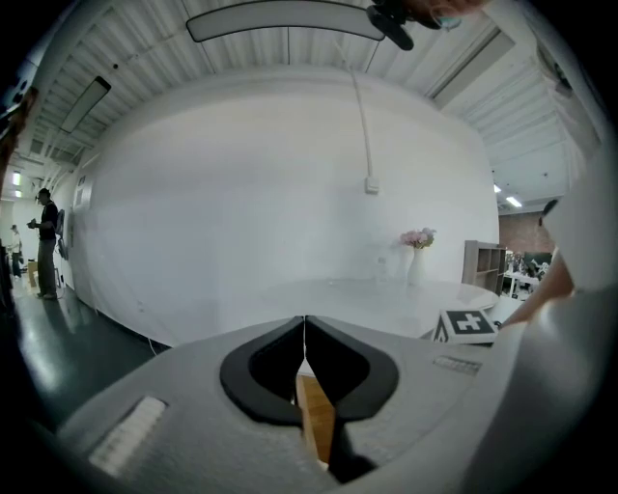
<question>The spot at pixel <194, 195> — depth in cm? Reply in plain English.</question>
<answer>The depth is 78.8 centimeters.</answer>
<question>please estimate depth for the spot at pixel <227, 190>
Measure in cm. Reply in plain English.</question>
<answer>Roughly 80.2 centimeters from the viewpoint.</answer>
<question>Please determine how far apart the spot at pixel <366, 182> and the spot at pixel <212, 140> are. Measure in cm. Reply in plain English.</question>
<answer>I'd say 108.6 centimeters.</answer>
